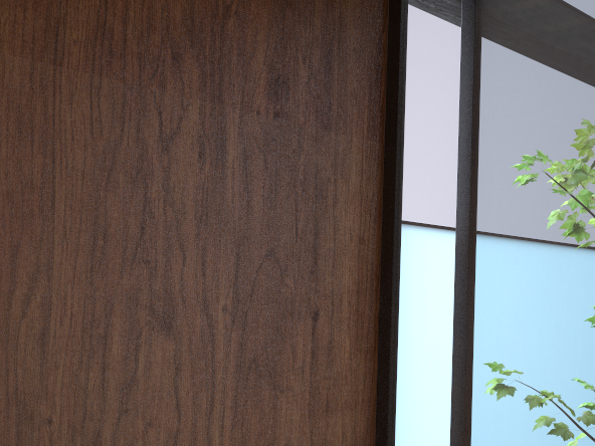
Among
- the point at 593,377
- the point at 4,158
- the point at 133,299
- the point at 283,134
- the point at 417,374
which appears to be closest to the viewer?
the point at 4,158

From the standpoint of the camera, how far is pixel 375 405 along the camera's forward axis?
2610 millimetres

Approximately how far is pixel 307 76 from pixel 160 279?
0.74m

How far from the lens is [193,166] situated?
211 cm

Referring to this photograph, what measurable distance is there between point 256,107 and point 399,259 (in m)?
0.67

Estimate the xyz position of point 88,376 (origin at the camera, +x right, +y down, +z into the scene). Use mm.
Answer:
(-442, 325, 1874)

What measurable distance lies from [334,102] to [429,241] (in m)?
0.48

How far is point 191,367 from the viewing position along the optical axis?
2087 millimetres

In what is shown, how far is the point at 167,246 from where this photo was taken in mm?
2041

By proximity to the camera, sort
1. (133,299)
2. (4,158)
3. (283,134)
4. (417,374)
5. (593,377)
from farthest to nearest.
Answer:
1. (417,374)
2. (283,134)
3. (593,377)
4. (133,299)
5. (4,158)

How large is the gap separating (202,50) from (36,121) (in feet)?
1.63

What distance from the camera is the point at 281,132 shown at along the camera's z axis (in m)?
2.34

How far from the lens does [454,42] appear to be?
2.55m

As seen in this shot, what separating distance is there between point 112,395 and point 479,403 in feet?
3.36

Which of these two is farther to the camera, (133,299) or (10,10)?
(133,299)

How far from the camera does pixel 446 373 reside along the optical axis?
2480 millimetres

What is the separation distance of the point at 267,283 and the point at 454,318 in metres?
0.56

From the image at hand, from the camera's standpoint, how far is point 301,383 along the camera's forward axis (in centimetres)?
237

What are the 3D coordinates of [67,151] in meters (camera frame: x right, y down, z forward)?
(-0.48, -0.15, 1.85)

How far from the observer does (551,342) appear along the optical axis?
2.28m

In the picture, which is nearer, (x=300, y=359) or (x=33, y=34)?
(x=33, y=34)

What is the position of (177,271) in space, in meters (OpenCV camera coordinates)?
(-0.28, 0.11, 2.06)
